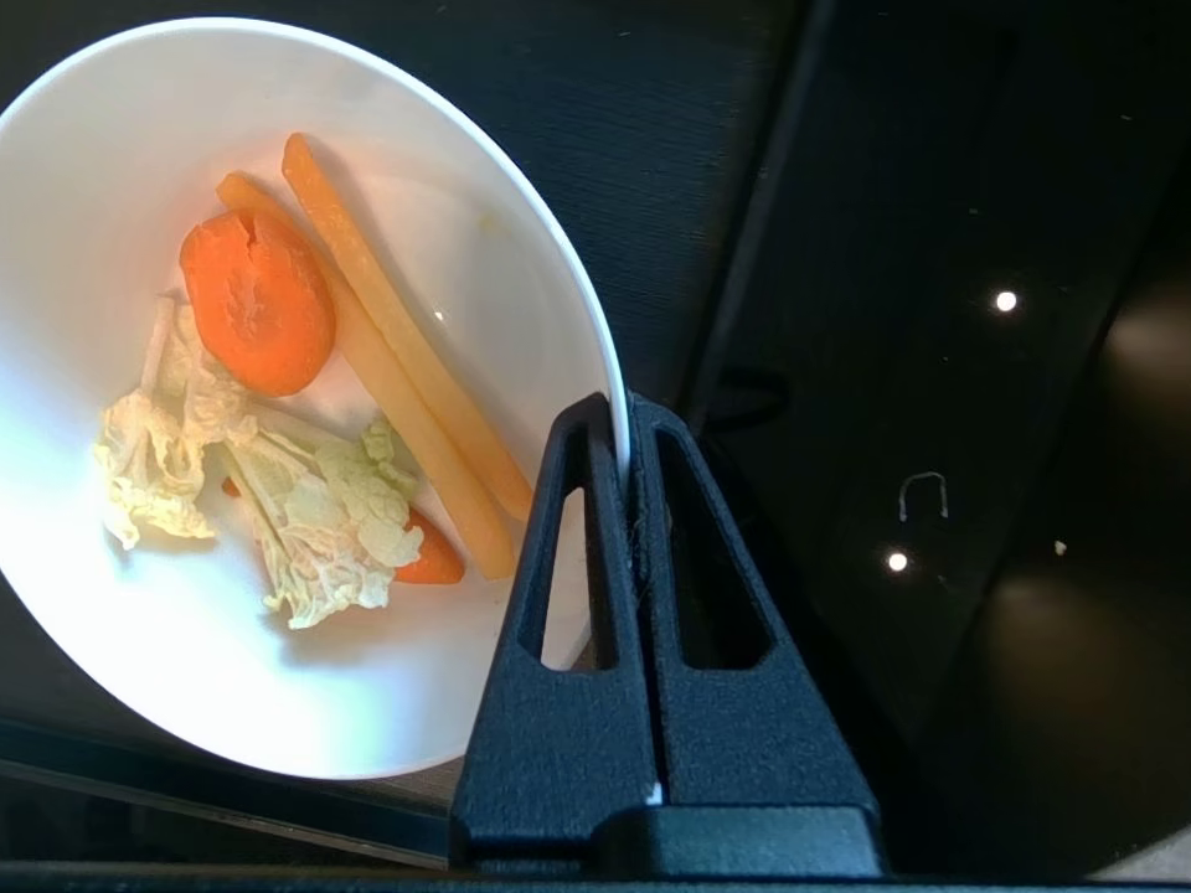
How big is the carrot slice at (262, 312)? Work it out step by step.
Real span ≈ 3.6 cm
Opposite edges: (232, 212), (288, 394)
Span in pixels = sqrt((288 - 232)^2 + (394 - 212)^2) = 190 px
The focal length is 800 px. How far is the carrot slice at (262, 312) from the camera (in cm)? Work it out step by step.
Depth = focal length * real span / span in pixels = 800 * 3.6 / 190 = 15.2 cm
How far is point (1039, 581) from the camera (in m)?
0.204
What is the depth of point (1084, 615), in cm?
20.7
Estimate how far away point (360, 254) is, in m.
0.152
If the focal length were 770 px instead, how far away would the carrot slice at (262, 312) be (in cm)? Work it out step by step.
Depth = focal length * real span / span in pixels = 770 * 3.6 / 190 = 14.6 cm
